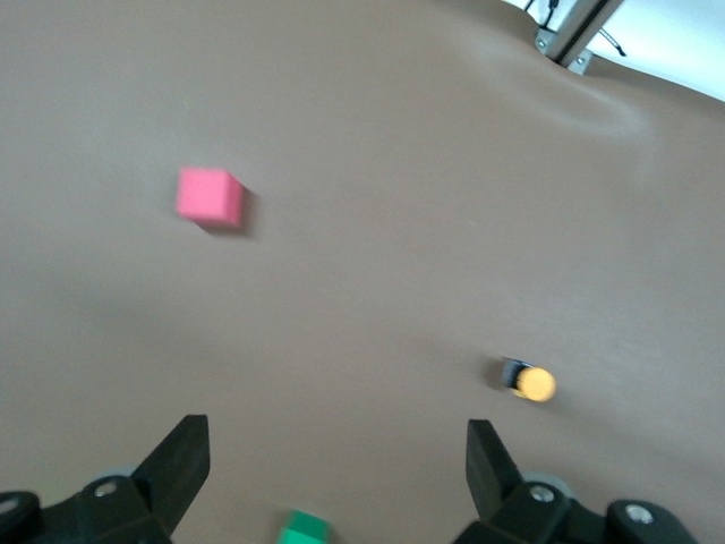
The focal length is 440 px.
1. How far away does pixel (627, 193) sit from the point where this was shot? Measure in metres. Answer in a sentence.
Measured from the camera, pixel (627, 193) is 0.595 m away.
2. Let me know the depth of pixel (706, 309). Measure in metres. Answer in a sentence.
Pixel (706, 309) is at a depth of 0.583 m.
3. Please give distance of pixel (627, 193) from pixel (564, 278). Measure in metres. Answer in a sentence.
The distance separating pixel (627, 193) and pixel (564, 278) is roughly 0.146 m.
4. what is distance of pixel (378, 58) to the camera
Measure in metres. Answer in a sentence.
Pixel (378, 58) lies at roughly 0.615 m from the camera.
